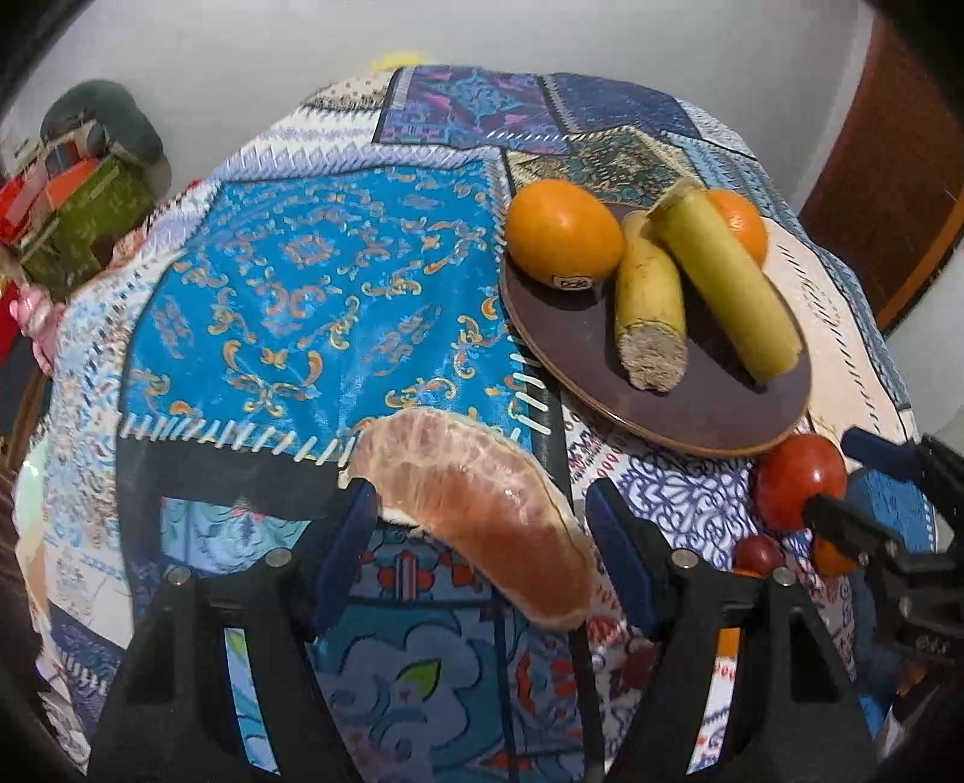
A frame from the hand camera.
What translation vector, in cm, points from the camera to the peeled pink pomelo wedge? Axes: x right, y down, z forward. (0.0, 4.2, 12.1)
